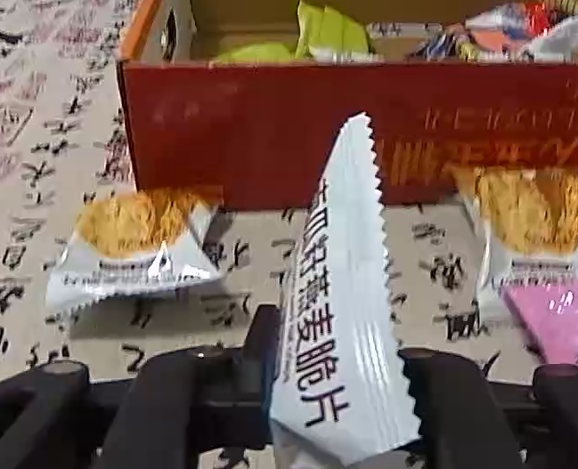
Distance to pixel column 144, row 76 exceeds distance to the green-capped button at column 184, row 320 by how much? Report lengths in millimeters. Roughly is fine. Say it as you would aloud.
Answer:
No green-capped button in view
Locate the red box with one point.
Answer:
column 452, row 137
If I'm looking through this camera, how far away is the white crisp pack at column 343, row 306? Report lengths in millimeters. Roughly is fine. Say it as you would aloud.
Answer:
Ninety-nine millimetres
